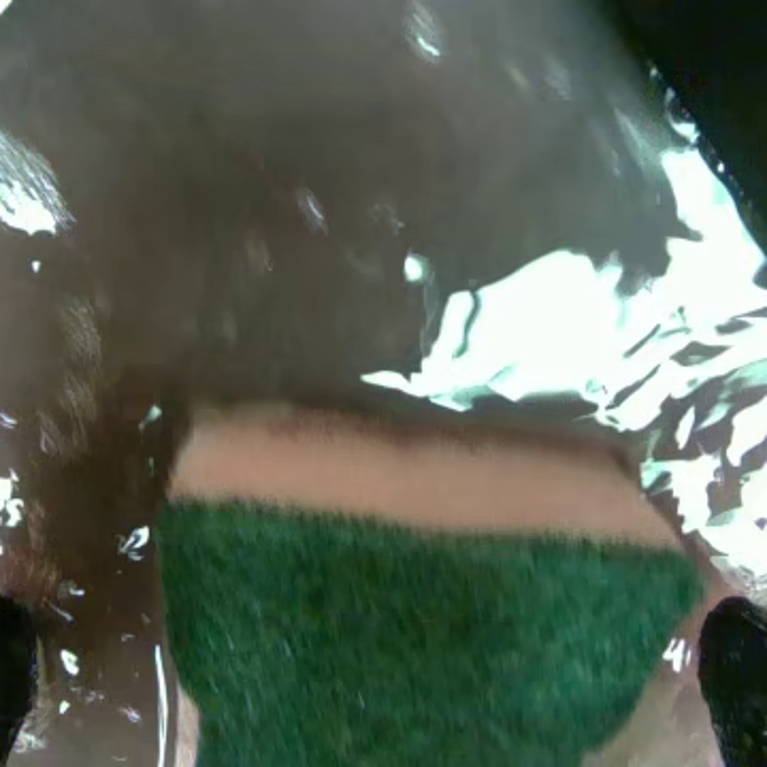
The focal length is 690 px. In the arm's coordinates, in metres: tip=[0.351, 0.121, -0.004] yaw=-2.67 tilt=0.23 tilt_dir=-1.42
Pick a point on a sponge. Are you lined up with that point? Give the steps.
Sponge: pixel (418, 618)
Where the gripper would land: (362, 630)
Gap right in the image ≈ 0.006 m
Gap up in the image ≈ 0.006 m
Image right, in the arm's axes = (cos(yaw), sin(yaw)) = (cos(-2.67), sin(-2.67)) = (-0.891, -0.454)
Image up, in the arm's axes = (-sin(yaw), cos(yaw)) = (0.454, -0.891)
Move = gap right × image right + gap up × image up = 0.006 × (-0.891, -0.454) + 0.006 × (0.454, -0.891) = (-0.003, -0.008) m
Goal = tip + move = (0.351, 0.121) + (-0.003, -0.008) = (0.348, 0.113) m
Distance to move = √((-0.003)² + (-0.008)²) = 0.009 m
Lined up (within 0.02 m)? 0.009 < 0.02, so yes
